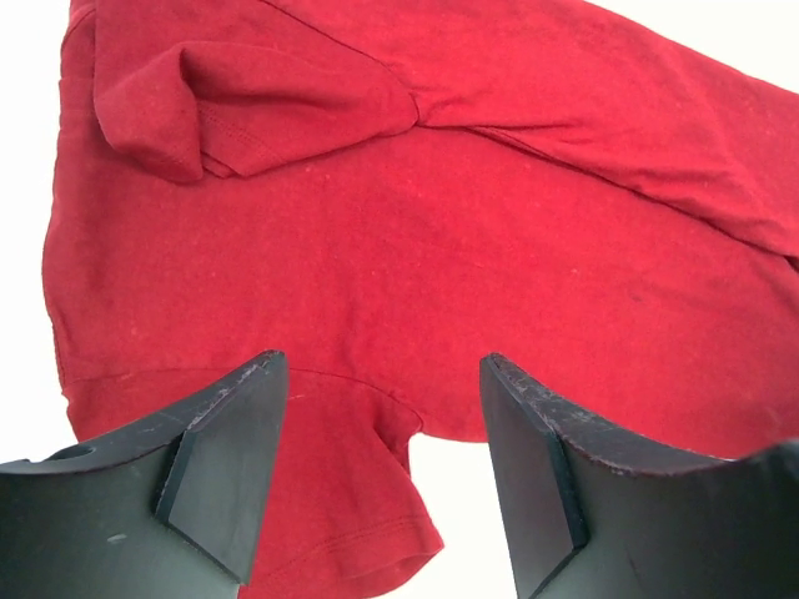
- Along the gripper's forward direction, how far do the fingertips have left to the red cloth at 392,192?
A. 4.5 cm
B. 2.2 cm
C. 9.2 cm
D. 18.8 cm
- D
